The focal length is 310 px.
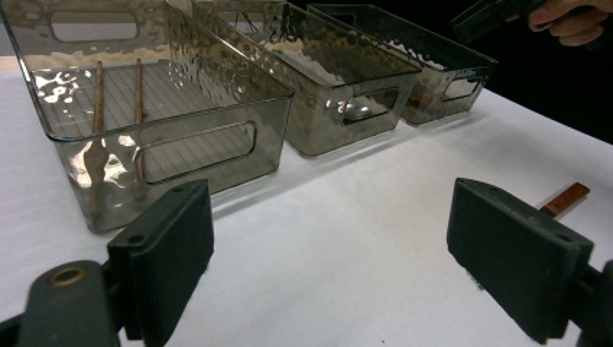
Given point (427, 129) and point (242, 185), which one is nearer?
point (242, 185)

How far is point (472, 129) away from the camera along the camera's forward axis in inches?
17.06

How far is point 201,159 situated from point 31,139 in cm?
13.9

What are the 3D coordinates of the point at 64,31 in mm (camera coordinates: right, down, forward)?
(-259, -153, 333)

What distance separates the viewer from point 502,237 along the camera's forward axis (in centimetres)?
7.9

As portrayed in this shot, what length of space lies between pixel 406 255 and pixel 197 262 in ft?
0.622

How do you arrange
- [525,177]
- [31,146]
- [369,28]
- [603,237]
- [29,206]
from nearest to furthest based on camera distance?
[29,206]
[31,146]
[603,237]
[525,177]
[369,28]

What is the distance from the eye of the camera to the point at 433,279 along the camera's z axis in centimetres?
22.5

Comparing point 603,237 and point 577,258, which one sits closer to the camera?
point 577,258

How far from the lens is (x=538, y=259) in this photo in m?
0.070

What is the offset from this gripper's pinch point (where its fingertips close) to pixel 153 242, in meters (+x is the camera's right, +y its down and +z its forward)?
(-0.041, 0.007, -0.049)

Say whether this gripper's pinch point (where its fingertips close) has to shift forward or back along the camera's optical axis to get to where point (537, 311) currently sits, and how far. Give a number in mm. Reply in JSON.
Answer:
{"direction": "back", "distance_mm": 43}

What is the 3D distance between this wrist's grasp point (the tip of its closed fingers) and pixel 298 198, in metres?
0.151

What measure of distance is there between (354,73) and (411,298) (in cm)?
30.2

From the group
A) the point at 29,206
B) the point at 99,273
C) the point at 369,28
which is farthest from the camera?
the point at 369,28

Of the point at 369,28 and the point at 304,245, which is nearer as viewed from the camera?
the point at 304,245

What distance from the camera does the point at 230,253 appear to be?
210 mm

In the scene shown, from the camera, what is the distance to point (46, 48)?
13.10 inches

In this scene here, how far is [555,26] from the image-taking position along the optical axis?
1.036 ft

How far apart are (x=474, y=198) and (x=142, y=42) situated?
0.420m

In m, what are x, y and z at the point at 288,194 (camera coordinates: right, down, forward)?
(-0.015, 0.017, 0.265)

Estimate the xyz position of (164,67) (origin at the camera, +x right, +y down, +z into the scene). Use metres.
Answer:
(-0.181, -0.135, 0.396)

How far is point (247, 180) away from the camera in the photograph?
10.32 inches

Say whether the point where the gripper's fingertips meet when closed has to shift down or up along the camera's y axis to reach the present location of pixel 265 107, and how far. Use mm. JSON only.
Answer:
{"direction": "up", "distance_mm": 55}

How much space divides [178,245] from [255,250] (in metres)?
0.145

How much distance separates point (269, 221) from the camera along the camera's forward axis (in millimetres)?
238

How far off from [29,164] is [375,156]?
0.983 ft
